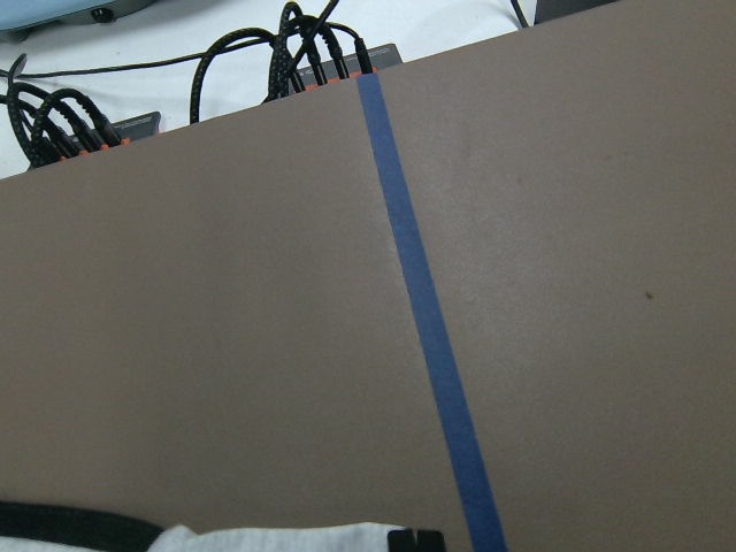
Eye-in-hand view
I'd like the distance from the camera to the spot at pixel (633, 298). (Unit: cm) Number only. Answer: 18.9
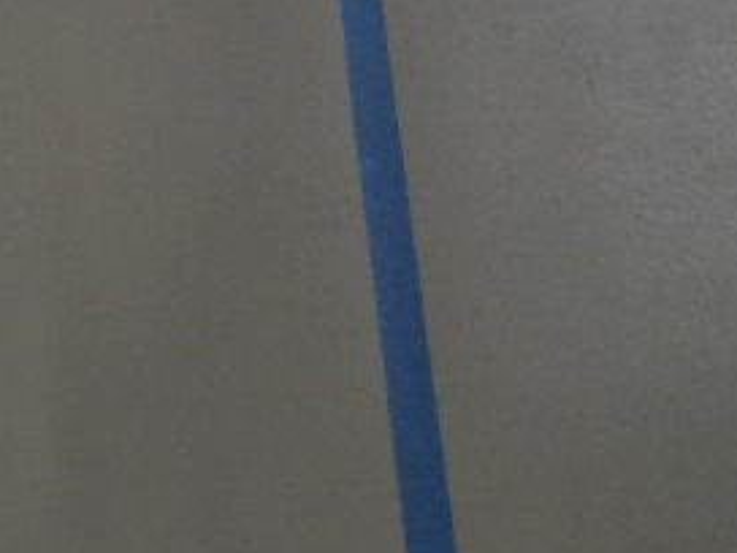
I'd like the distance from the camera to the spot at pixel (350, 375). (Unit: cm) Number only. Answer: 26.7
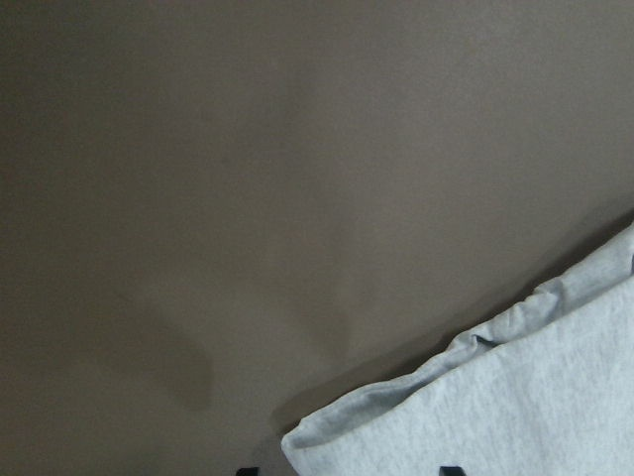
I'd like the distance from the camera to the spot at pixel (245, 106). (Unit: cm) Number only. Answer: 16.8
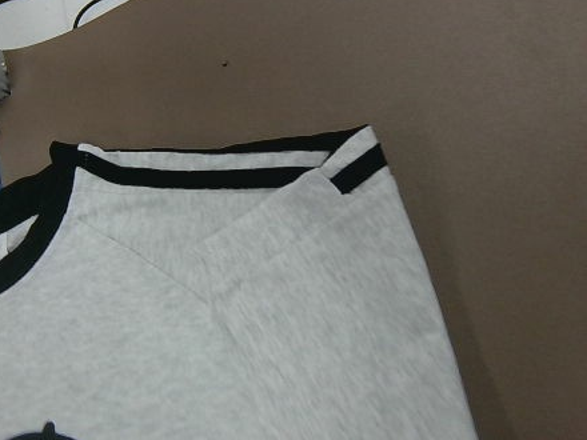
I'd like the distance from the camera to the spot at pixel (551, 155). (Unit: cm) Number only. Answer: 30.6
